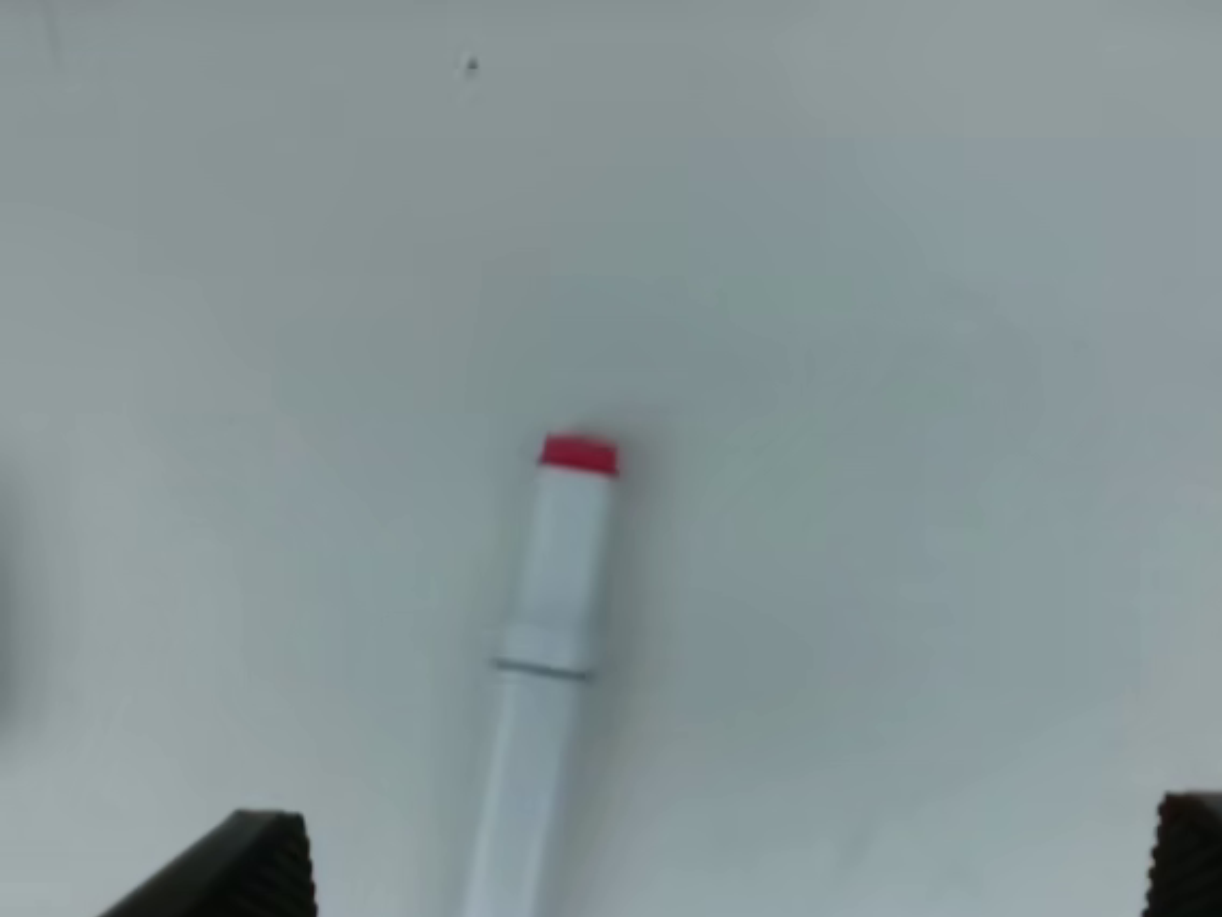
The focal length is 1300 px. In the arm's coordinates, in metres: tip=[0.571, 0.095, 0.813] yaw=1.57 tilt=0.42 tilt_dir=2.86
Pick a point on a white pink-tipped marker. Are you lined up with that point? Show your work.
White pink-tipped marker: pixel (549, 687)
Where the gripper would land: (652, 710)
Gap right in the image ≈ -0.017 m
Gap up in the image ≈ 0.006 m
Image right, in the arm's axes = (cos(yaw), sin(yaw)) = (cos(1.57), sin(1.57)) = (0.001, 1.000)
Image up, in the arm's axes = (-sin(yaw), cos(yaw)) = (-1.000, 0.001)
Move = gap right · image right + gap up · image up = -0.017 · (0.001, 1.000) + 0.006 · (-1.000, 0.001) = (-0.006, -0.017) m
New position = tip + move = (0.571, 0.095) + (-0.006, -0.017) = (0.565, 0.078) m
Distance to move = √((-0.006)² + (-0.017)²) = 0.018 m
Lined up (within 0.02 m)? 0.018 < 0.02, so yes
